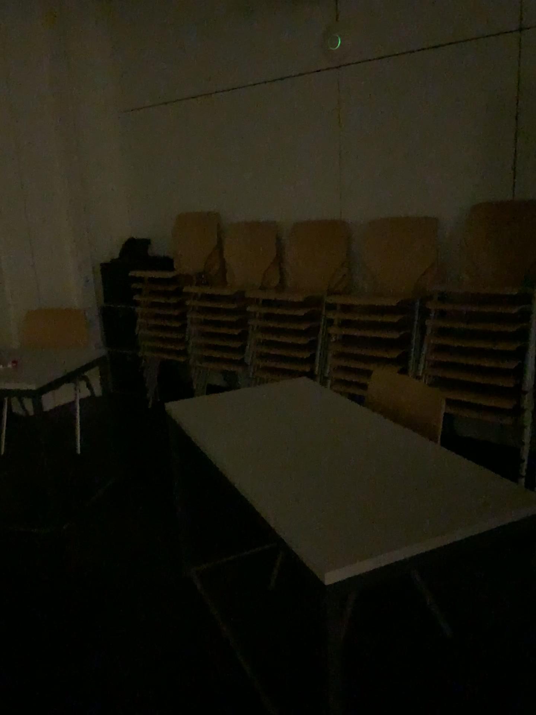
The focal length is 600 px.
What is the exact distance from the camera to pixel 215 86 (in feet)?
13.2

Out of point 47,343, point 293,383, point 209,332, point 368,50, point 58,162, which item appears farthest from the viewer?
point 58,162

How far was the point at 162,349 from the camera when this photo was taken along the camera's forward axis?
4117mm

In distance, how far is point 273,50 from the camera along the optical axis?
3672 mm

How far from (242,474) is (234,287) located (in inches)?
92.6

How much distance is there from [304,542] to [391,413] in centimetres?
88

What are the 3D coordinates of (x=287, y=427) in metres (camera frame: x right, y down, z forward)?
(0.07, 0.25, 1.91)

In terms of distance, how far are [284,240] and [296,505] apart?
8.68 ft

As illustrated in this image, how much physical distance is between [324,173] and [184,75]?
1.36 m

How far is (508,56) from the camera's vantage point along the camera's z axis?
9.32 feet

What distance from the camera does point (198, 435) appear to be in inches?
75.5

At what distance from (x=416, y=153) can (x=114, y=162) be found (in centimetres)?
248

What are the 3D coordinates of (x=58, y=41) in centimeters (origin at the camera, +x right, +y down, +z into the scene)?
(-148, -219, 425)

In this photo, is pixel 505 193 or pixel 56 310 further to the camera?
pixel 56 310

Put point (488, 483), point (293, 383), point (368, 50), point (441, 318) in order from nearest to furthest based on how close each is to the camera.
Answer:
1. point (488, 483)
2. point (293, 383)
3. point (441, 318)
4. point (368, 50)

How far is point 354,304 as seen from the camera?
3.13 meters

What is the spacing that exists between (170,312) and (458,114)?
2.09m

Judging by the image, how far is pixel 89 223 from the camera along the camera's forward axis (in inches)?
183

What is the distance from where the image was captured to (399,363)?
10.0 ft

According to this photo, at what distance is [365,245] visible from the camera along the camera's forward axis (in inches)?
138

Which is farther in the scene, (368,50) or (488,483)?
(368,50)

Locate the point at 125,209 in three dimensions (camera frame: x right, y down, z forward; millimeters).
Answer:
(-1118, -1109, 4734)

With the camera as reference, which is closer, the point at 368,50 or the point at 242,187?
the point at 368,50
